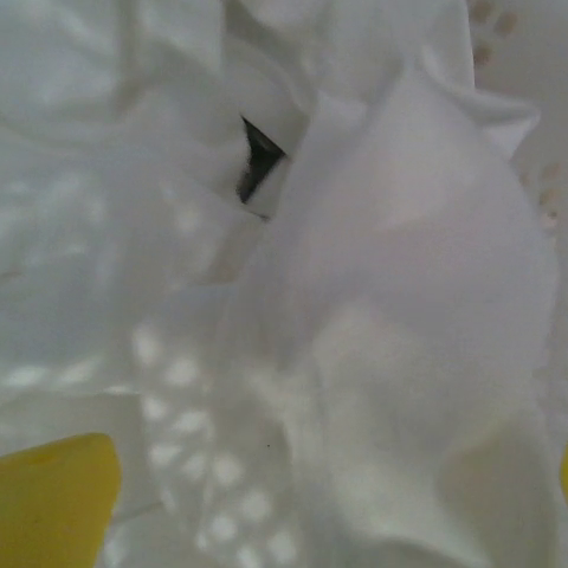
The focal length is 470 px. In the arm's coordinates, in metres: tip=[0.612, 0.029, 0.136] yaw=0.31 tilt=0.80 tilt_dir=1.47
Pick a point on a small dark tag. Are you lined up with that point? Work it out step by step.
Small dark tag: pixel (258, 160)
Spot straight below the gripper: (243, 436)
Offset right in the picture ≈ -0.002 m
Offset up in the picture ≈ 0.111 m
Picture right, in the arm's axes = (cos(yaw), sin(yaw)) = (cos(0.31), sin(0.31)) = (0.952, 0.305)
Picture up, in the arm's axes = (-sin(yaw), cos(yaw)) = (-0.305, 0.952)
Move = offset right × picture right + offset up × picture up = -0.002 × (0.952, 0.305) + 0.111 × (-0.305, 0.952) = (-0.036, 0.105) m
Target = tip + move = (0.612, 0.029) + (-0.036, 0.105) = (0.576, 0.134) m
Length of the move = √((-0.036)² + 0.105²) = 0.111 m
Lined up (within 0.02 m)? 0.111 ≥ 0.02, so no
